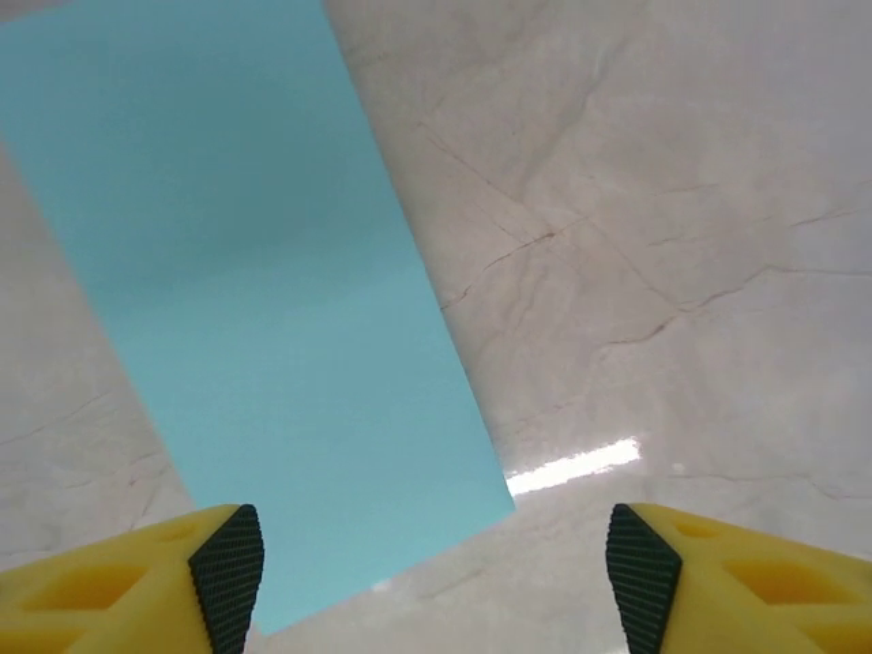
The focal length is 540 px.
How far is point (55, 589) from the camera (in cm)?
6.5
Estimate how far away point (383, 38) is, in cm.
17.1
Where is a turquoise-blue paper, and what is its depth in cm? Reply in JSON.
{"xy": [188, 139], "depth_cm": 15.8}
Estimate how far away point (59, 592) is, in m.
0.065
